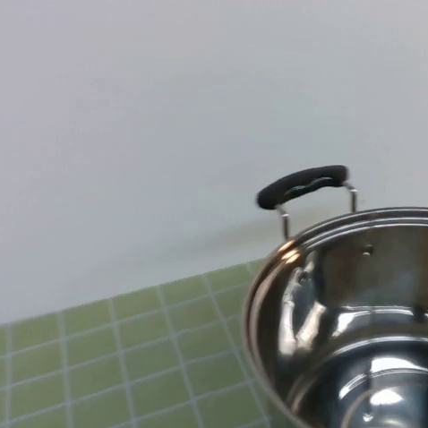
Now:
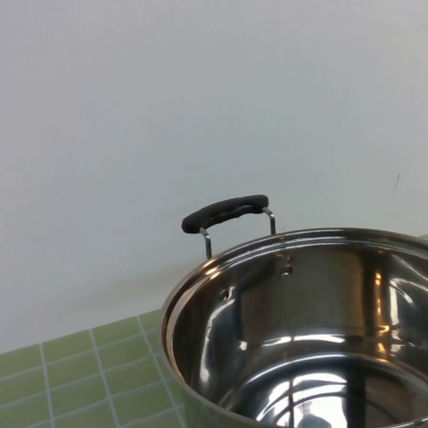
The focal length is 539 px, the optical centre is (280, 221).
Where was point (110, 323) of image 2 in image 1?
[178, 280]
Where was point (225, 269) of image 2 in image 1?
[303, 251]
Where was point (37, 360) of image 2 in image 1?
[107, 317]
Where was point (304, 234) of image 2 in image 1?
[393, 212]
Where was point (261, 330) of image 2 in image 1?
[338, 310]
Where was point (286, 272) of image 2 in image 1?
[367, 252]
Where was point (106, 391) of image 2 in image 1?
[177, 357]
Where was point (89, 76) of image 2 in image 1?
[159, 24]
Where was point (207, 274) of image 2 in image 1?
[284, 258]
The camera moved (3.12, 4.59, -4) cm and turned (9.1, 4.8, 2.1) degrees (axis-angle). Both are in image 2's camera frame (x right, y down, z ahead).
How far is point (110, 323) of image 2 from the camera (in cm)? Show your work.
In image 1: (178, 280)
Lens distortion: small
With the camera's turn undone = (178, 280) rotated by (-9.1, -4.8, -2.1) degrees = (130, 376)
Disparity in y = 376 − 323 = 53 px
Pixels from centre = 376 − 221 = 155 px
Depth = (focal length × move down − pixels from centre × move ahead) ÷ disparity = (539 × 4.59 − 155 × (-4)) ÷ 53 = (2474.01 − (-620)) ÷ 53 = 3094.01 ÷ 53 = 58.4 cm
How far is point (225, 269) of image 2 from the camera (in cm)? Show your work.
In image 1: (303, 251)
Lens distortion: small
With the camera's turn undone = (303, 251) rotated by (-9.1, -4.8, -2.1) degrees = (260, 338)
Disparity in y = 338 − 269 = 69 px
Pixels from centre = 338 − 221 = 117 px
Depth = (focal length × move down − pixels from centre × move ahead) ÷ disparity = (539 × 4.59 − 117 × (-4)) ÷ 69 = (2474.01 − (-468)) ÷ 69 = 2942.01 ÷ 69 = 42.6 cm
